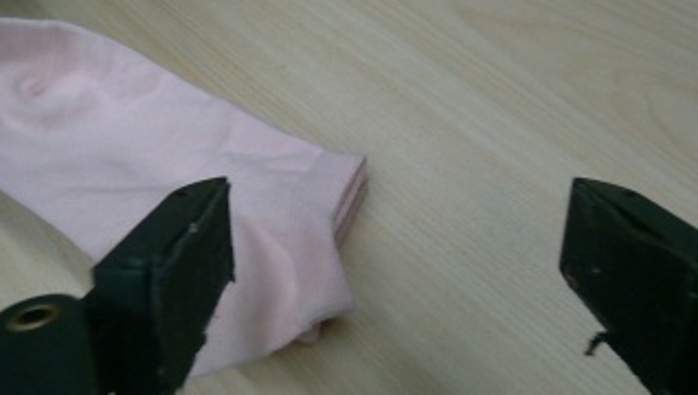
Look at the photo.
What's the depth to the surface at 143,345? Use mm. That's 67 millimeters.
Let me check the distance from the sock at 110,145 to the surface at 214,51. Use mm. They're about 64 millimeters apart.
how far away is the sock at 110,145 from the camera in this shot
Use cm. Close to 20.1 centimeters.
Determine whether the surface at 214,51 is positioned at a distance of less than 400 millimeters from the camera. yes
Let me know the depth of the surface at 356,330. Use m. The camera is 0.167 meters from the surface at 356,330.
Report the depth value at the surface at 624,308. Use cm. 7.7 centimeters.
